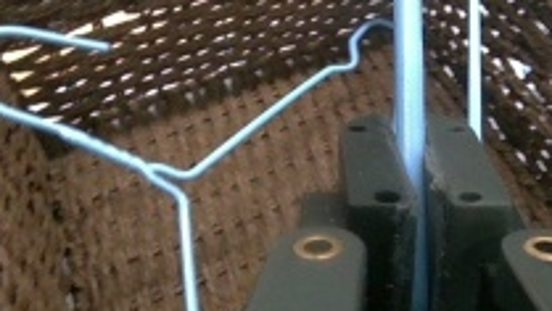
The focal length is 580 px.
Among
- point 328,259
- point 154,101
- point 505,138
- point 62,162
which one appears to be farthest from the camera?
point 154,101

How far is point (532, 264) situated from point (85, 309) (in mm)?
254

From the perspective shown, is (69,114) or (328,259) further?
(69,114)

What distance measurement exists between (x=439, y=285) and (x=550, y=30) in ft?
0.75

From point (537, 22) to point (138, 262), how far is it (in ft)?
0.77

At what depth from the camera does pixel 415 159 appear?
10.3cm

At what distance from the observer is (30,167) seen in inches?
11.95

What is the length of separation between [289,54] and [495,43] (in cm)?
14.1

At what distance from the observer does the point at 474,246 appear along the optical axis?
8.1 cm

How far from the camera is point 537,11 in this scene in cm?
27.5

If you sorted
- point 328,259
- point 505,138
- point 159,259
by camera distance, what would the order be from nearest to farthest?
point 328,259 < point 159,259 < point 505,138

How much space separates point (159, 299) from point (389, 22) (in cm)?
24.2

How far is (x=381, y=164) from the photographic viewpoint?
0.318 ft

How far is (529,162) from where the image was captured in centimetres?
30.9

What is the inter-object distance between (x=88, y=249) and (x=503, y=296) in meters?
0.27

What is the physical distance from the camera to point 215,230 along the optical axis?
0.31 metres

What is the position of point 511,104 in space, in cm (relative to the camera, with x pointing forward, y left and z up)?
(30.5, -12.9, 2.9)

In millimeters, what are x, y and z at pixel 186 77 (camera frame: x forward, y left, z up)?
(381, 55, 48)

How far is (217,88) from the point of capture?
38.4 centimetres

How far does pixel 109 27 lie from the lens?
0.34 metres

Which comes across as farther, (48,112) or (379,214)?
(48,112)

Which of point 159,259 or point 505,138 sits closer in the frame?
point 159,259

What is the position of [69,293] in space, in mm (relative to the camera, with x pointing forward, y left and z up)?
(285, 97, -67)
